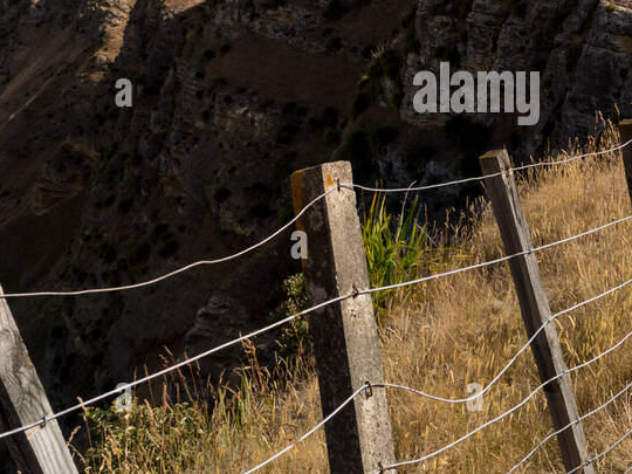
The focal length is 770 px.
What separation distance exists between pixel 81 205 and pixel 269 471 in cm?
8450

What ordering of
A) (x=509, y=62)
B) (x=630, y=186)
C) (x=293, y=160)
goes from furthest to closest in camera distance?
(x=293, y=160), (x=509, y=62), (x=630, y=186)

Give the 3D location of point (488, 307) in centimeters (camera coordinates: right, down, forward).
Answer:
(137, 56, 606)

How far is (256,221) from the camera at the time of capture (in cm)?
4964

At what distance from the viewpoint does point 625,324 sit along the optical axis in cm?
481

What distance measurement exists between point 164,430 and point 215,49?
56042 mm

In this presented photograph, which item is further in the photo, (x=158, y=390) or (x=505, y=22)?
(x=505, y=22)

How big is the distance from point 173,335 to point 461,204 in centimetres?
1904

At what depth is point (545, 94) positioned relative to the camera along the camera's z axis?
108 ft

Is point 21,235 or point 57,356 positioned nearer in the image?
point 57,356

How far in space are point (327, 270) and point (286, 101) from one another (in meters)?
51.5

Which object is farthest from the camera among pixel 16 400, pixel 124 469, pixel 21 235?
pixel 21 235

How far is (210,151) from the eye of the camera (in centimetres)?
5487

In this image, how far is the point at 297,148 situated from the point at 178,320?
41.7 ft

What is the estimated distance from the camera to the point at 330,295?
2530 mm

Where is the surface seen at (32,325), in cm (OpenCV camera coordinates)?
(-2019, 614, 6318)

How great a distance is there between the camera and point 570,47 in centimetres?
3170

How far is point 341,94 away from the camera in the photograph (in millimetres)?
51941

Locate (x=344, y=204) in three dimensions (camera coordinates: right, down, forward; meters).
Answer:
(0.10, -0.11, 2.53)

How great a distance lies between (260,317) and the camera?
40057 mm

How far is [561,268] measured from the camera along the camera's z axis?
247 inches

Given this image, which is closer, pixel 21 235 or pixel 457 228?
pixel 457 228

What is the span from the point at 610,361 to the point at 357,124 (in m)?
42.6
